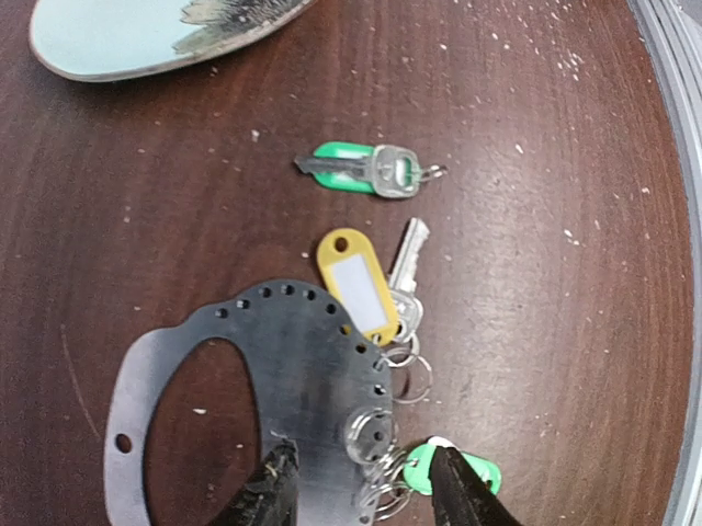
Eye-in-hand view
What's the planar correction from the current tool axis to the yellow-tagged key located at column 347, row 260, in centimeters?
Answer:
left 0.8; up 3.1
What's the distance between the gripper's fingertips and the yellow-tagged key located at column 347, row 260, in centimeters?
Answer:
7.7
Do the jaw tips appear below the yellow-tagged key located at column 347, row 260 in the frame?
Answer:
yes
